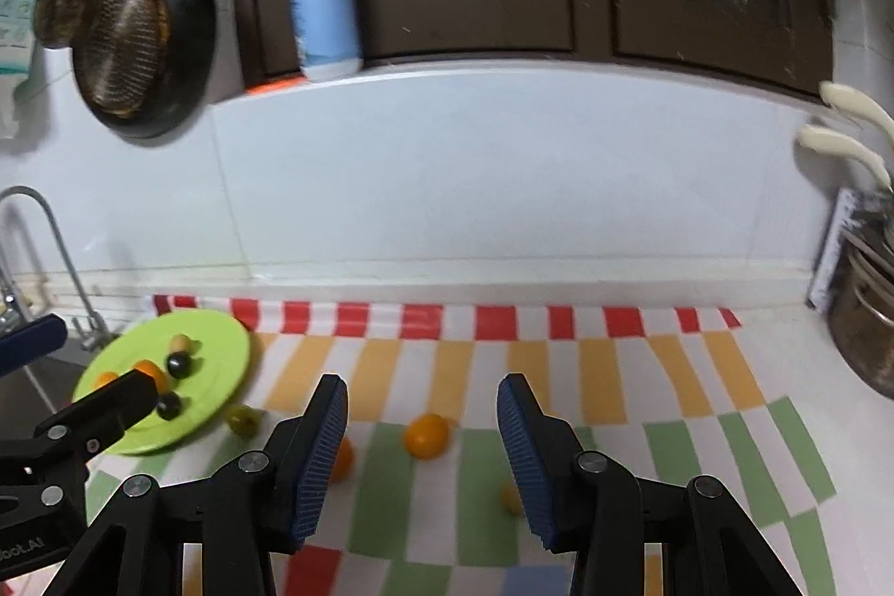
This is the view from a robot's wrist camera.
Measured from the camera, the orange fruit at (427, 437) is 27.0 centimeters away.
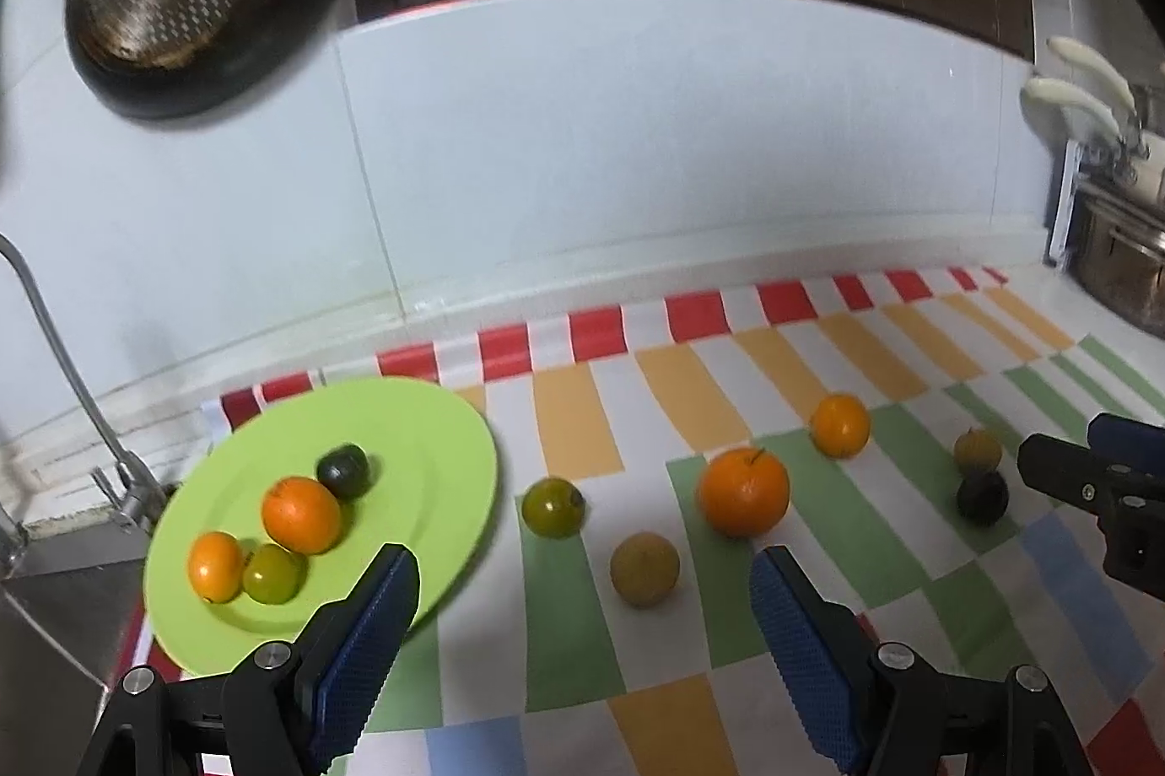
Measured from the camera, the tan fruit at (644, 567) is 19.1 centimeters away.
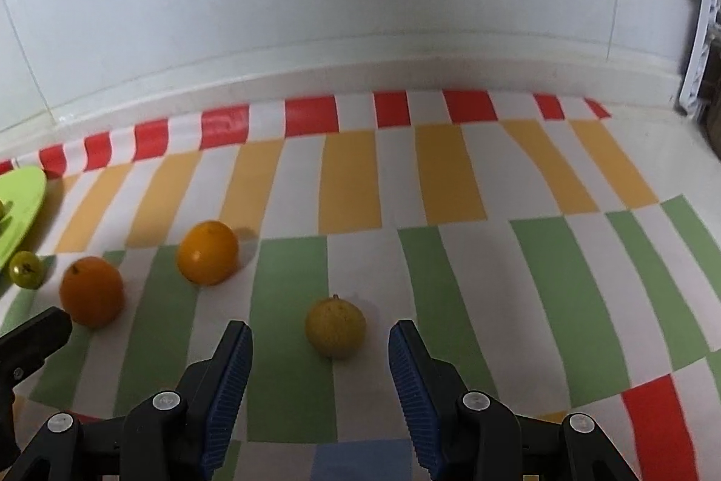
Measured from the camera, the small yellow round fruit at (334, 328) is 14.8 centimeters away.
